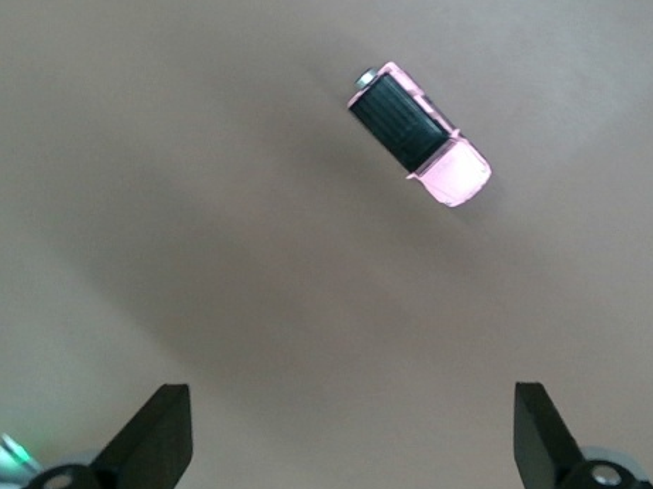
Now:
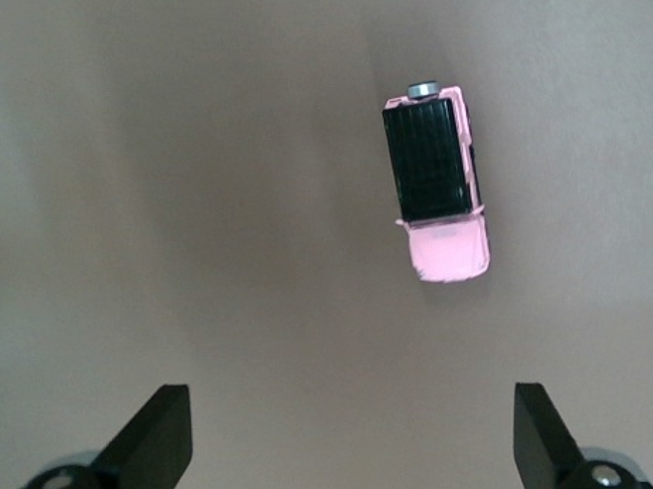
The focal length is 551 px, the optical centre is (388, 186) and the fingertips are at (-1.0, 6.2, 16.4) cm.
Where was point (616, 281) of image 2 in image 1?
[584, 121]
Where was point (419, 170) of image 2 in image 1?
[398, 131]
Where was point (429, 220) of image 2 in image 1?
[428, 161]
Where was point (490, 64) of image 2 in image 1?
[401, 33]
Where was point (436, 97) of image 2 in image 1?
[378, 77]
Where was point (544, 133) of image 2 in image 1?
[468, 55]
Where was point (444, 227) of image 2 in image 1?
[441, 160]
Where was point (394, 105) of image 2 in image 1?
[354, 101]
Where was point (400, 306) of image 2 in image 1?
[449, 237]
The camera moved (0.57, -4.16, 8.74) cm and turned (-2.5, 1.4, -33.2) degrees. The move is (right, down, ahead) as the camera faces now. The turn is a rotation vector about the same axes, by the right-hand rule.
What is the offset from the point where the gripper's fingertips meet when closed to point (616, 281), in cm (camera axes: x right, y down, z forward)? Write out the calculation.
Match in image 1: (584, 121)
Lens distortion: small
Corrected for the turn = (584, 121) rotated by (2.5, -1.4, 33.2) degrees = (580, 212)
Disparity in y = 212 - 281 = -69 px
Pixels from centre = 212 - 186 = 26 px
Depth = (focal length × move down - pixels from centre × move ahead) / disparity = (551 × (-4.16) - 26 × 8.74) / (-69) = (-2292.16 - 227.24) / (-69) = -2519.4 / (-69) = 36.5 cm
Right of the camera ≈ 15.3 cm
Down from the camera ≈ 6.3 cm
Offset = (right, down, depth) - fingertips = (15.3, 6.3, 36.5) - (-1.0, 6.2, 16.4) = (16.3, 0.1, 20.1) cm
Between the fingers? no
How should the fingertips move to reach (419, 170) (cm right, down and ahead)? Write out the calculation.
Match in image 1: (398, 131)
Lens distortion: small
Corrected for the turn = (398, 131) rotated by (2.5, -1.4, 33.2) degrees = (421, 119)
Disparity in y = 119 - 170 = -51 px
Pixels from centre = 119 - 186 = -67 px
Depth = (focal length × move down - pixels from centre × move ahead) / disparity = (551 × (-4.16) - (-67) × 8.74) / (-51) = (-2292.16 - (-585.58)) / (-51) = -1706.58 / (-51) = 33.5 cm
Right of the camera = (x - centre x) × depth / focal length = (419 - 388) × 33.5 / 551 = 1.9 cm
Down from the camera = (y - centre y) × depth / focal length = (170 - 186) × 33.5 / 551 = -1.0 cm
Offset = (right, down, depth) - fingertips = (1.9, -1.0, 33.5) - (-1.0, 6.2, 16.4) = (2.9, -7.2, 17.1) cm
Between the fingers? no
